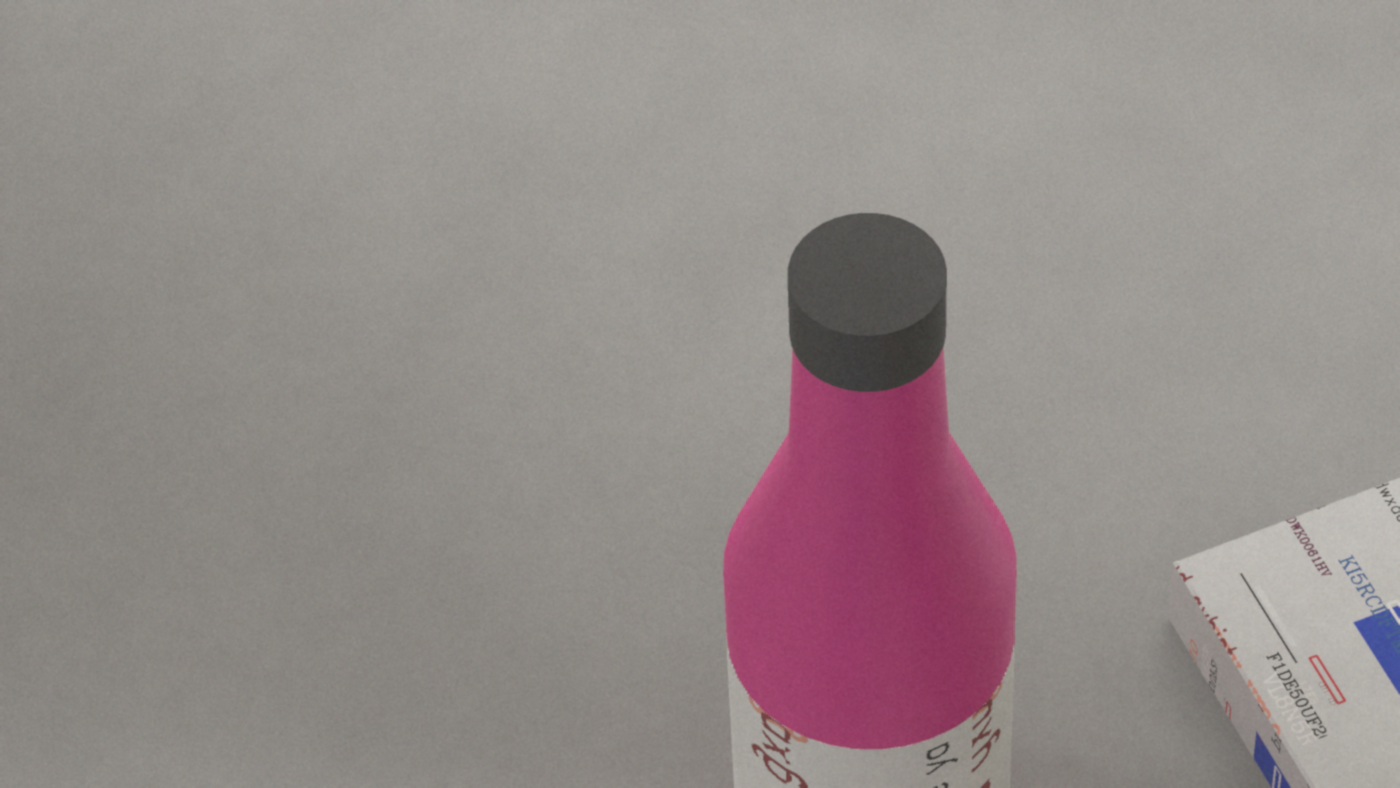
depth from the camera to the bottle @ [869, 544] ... 877 millimetres.
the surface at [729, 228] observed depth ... 1151 millimetres.
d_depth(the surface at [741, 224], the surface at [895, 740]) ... 240 millimetres.
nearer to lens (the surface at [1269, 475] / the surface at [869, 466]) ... The surface at [869, 466].
